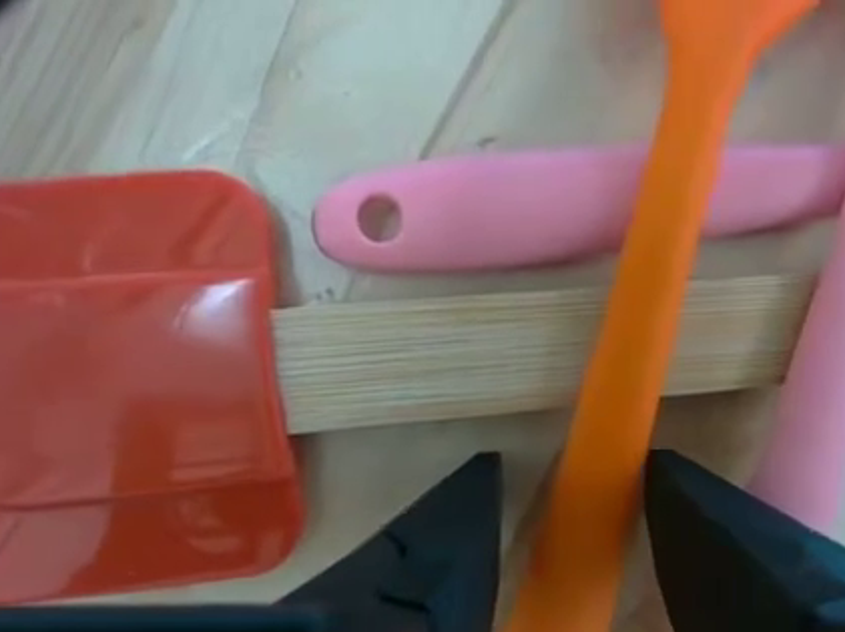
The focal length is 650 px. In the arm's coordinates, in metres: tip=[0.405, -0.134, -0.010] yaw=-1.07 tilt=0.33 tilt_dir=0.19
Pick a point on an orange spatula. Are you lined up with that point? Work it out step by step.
Orange spatula: pixel (585, 514)
Where the gripper would land: (576, 480)
Error right in the picture ≈ -0.001 m
Error up in the picture ≈ -0.003 m
Picture right, in the arm's axes = (cos(yaw), sin(yaw)) = (cos(-1.07), sin(-1.07)) = (0.480, -0.877)
Picture up, in the arm's axes = (-sin(yaw), cos(yaw)) = (0.877, 0.480)
Move = error right * picture right + error up * picture up = -0.001 * (0.480, -0.877) + (-0.003) * (0.877, 0.480) = (-0.003, -0.001) m
Target = tip + move = (0.405, -0.134) + (-0.003, -0.001) = (0.402, -0.135) m
Distance to move = sqrt((-0.003)^2 + (-0.001)^2) = 0.003 m
Lined up (within 0.02 m)? 0.003 < 0.02, so yes
